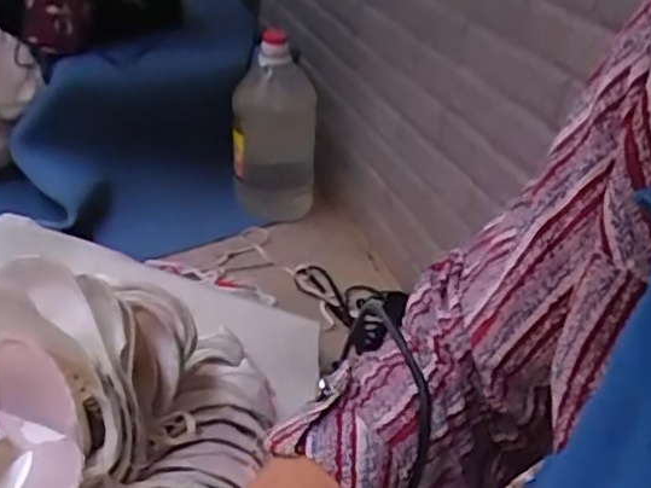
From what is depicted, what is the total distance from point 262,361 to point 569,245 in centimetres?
76.4

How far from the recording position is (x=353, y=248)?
4.729ft

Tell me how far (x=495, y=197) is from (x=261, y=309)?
40.5 centimetres

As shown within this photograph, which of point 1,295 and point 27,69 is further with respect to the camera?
point 27,69

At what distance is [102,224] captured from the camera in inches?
58.22

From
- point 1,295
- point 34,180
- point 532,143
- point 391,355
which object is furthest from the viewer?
point 34,180

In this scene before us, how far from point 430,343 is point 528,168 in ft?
2.450

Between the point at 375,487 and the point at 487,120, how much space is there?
0.789 meters

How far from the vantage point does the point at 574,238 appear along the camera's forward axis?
300mm

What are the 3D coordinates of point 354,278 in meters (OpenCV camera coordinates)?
(0.052, 0.062, 1.376)

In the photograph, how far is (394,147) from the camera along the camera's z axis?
1.404 m

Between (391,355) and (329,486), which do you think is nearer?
(329,486)

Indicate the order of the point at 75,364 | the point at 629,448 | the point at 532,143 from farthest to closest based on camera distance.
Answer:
the point at 532,143, the point at 75,364, the point at 629,448

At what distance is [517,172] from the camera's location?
1.058 m

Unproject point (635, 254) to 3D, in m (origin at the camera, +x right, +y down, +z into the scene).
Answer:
(0.108, 0.004, 0.266)

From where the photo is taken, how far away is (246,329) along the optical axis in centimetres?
111.7

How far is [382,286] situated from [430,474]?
0.995 meters

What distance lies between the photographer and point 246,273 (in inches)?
53.57

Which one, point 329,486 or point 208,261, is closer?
point 329,486

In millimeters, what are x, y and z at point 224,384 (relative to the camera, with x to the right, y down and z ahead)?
(-116, 161, 867)

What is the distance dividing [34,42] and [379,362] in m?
1.465

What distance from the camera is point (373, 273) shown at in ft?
4.603

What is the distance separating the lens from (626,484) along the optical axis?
248 millimetres
